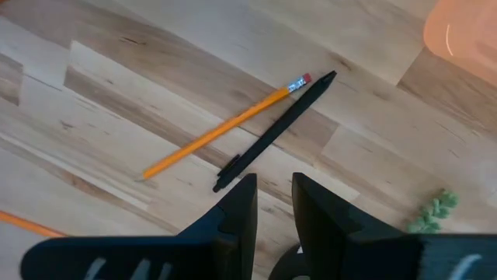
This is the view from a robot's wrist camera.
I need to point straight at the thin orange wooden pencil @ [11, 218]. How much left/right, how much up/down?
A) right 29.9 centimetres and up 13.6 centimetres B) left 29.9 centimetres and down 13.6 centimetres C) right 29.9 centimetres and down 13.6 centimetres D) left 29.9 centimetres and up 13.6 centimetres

B

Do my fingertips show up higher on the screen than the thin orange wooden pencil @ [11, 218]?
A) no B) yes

B

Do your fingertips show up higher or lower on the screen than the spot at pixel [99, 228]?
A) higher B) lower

A

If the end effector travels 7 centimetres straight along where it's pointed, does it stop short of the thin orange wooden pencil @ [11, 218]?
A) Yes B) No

A

